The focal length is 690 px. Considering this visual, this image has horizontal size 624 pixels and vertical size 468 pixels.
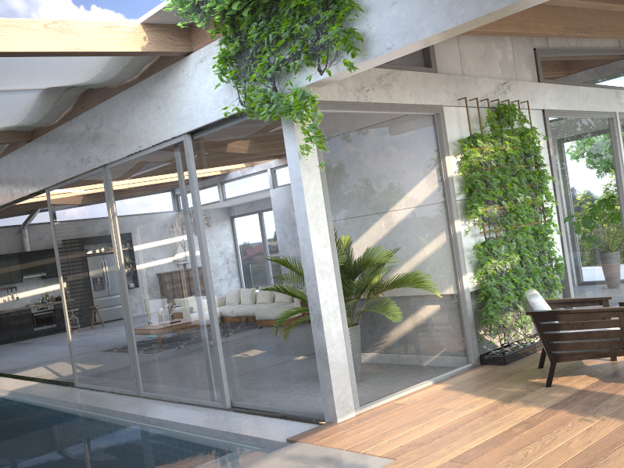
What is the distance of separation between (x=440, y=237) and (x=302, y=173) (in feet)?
6.13

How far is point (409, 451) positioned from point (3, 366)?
1086 centimetres

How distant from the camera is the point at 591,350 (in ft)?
18.6

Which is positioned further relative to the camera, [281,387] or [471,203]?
[471,203]

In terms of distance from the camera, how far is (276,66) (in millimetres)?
5416

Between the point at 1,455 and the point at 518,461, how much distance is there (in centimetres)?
490

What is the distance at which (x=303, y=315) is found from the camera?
5.92 meters

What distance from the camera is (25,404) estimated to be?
9.16m

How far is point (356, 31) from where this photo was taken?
4.99 m

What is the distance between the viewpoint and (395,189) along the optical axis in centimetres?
643

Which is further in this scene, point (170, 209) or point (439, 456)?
point (170, 209)

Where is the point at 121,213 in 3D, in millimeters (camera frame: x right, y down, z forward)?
(-2175, -232, 8019)

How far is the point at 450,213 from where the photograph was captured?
6.94 m

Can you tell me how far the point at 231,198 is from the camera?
6527mm

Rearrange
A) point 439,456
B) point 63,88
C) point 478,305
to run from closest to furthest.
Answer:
point 439,456
point 478,305
point 63,88

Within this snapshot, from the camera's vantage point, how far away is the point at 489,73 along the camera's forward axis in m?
7.63

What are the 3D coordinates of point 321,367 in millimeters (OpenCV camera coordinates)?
(81, 1097, 5675)

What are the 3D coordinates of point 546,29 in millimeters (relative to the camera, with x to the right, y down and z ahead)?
(2561, -2232, 7493)

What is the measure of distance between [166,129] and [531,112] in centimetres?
421

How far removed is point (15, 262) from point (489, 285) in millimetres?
15128

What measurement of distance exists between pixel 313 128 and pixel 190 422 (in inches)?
122

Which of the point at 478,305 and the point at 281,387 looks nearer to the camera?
the point at 281,387

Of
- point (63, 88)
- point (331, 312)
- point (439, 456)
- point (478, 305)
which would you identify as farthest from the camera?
point (63, 88)
